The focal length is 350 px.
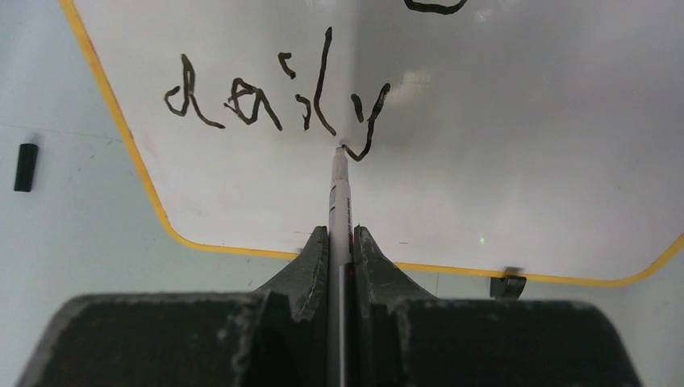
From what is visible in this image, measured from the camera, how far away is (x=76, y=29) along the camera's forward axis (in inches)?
6.37

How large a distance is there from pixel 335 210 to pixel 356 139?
2.25 inches

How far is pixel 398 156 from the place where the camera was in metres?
0.19

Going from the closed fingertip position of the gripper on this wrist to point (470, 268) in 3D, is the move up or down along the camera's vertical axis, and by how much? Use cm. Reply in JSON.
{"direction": "down", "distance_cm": 3.6}

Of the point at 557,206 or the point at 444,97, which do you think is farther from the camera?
the point at 557,206

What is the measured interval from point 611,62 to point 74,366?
19.9 cm

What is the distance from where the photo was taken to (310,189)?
216 millimetres

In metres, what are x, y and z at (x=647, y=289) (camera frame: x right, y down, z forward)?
(0.240, 0.075, 0.272)

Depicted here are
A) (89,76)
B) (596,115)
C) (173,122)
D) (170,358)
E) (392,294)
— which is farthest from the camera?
(89,76)

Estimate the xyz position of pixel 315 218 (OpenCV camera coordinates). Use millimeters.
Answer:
(-19, 15, 232)

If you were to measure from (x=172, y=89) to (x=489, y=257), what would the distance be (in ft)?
0.73

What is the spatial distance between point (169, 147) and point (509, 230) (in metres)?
0.22

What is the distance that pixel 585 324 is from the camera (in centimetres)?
3.3

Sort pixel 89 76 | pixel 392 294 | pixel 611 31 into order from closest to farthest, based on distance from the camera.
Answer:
pixel 392 294
pixel 611 31
pixel 89 76

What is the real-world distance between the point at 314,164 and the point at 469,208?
99mm

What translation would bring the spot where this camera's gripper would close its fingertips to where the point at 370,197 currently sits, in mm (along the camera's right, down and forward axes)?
(16, -15, 66)

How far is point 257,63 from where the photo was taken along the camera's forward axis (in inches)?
6.46

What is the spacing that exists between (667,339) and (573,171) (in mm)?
192

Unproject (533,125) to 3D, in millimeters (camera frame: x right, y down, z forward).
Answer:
(95, -35, 174)

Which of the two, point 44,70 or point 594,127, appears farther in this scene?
point 44,70

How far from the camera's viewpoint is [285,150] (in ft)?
0.65

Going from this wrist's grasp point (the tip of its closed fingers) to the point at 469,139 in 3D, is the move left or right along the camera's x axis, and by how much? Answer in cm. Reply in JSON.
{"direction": "right", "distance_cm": 6.6}

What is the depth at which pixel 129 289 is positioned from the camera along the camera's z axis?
289 millimetres

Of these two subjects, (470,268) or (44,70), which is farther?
(44,70)

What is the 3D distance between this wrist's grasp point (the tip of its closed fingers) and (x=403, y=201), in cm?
7.7

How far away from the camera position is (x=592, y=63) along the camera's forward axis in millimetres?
151

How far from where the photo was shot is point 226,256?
28.8 cm
